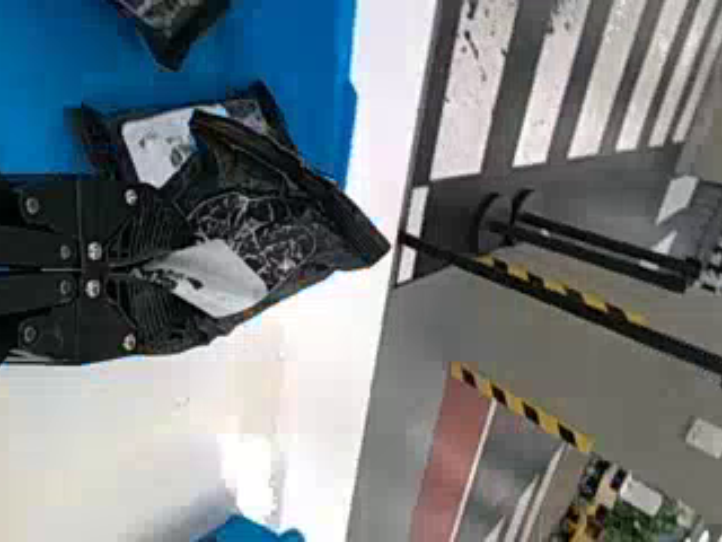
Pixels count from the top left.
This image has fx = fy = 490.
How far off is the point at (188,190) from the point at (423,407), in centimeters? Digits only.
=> 270
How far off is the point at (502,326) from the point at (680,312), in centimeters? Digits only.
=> 78
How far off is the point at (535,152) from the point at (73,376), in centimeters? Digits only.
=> 267
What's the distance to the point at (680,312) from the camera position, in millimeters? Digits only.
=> 2253
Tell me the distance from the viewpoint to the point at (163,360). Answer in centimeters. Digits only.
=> 38
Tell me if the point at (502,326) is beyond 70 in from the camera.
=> yes
